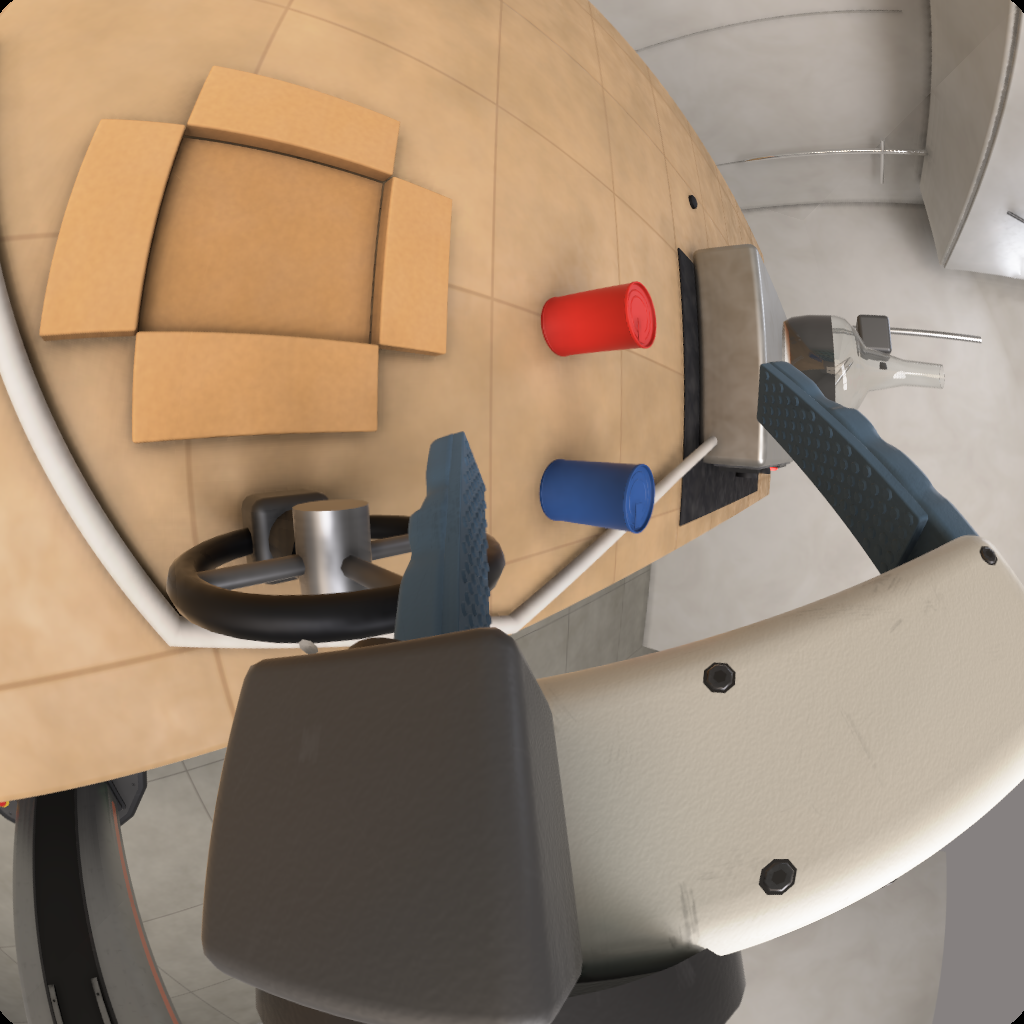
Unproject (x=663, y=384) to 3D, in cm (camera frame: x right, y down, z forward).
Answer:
(25.1, -21.1, 66.2)

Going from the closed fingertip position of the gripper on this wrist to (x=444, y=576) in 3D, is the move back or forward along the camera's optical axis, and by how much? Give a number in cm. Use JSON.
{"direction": "back", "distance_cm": 4.9}

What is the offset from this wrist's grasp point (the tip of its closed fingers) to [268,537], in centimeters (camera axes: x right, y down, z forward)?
(-12.1, 3.1, 7.2)

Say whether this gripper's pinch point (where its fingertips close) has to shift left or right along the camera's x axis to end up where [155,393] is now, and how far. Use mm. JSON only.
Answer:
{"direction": "left", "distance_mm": 176}

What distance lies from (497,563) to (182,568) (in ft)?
0.43

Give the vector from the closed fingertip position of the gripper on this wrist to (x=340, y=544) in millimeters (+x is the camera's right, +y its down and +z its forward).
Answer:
(-61, 31, 37)

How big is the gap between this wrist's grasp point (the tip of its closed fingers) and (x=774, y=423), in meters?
0.10

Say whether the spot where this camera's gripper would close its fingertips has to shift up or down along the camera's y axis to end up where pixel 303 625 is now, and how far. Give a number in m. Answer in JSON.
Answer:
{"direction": "down", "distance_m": 0.050}

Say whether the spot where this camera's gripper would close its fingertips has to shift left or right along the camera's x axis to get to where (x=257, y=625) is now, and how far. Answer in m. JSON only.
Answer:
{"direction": "left", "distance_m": 0.065}

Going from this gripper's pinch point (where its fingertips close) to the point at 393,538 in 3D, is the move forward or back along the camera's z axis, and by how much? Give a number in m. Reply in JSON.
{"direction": "forward", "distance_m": 0.076}

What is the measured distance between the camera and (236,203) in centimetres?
18.1

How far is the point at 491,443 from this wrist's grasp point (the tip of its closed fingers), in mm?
252

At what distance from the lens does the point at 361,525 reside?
0.18m

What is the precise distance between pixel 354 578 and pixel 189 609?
69mm

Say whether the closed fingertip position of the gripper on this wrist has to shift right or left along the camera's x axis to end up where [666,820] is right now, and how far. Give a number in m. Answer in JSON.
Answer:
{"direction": "right", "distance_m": 0.028}

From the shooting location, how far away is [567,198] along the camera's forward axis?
42.5cm

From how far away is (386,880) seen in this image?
22 mm

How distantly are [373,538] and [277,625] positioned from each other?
0.14 metres

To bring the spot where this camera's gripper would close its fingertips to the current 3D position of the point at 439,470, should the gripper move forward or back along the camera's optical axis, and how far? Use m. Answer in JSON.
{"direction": "back", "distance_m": 0.020}

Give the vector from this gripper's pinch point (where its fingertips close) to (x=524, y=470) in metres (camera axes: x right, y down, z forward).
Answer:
(0.023, -0.023, 0.287)
